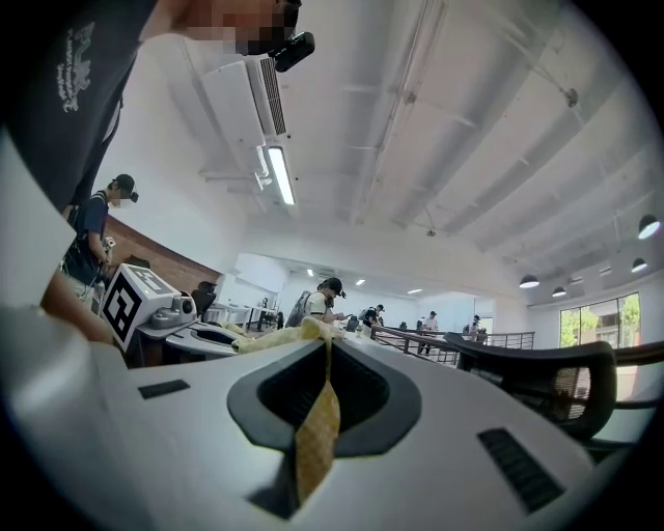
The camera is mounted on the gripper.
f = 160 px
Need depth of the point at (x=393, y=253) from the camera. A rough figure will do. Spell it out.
four hundred five centimetres
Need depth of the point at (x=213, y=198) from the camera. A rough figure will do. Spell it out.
two hundred seventy-four centimetres
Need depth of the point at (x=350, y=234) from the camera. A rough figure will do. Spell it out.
four hundred fourteen centimetres
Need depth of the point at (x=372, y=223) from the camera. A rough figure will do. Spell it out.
four hundred seventeen centimetres
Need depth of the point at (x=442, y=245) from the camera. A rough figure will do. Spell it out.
four hundred three centimetres
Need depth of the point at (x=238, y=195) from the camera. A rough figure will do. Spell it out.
three hundred forty-seven centimetres
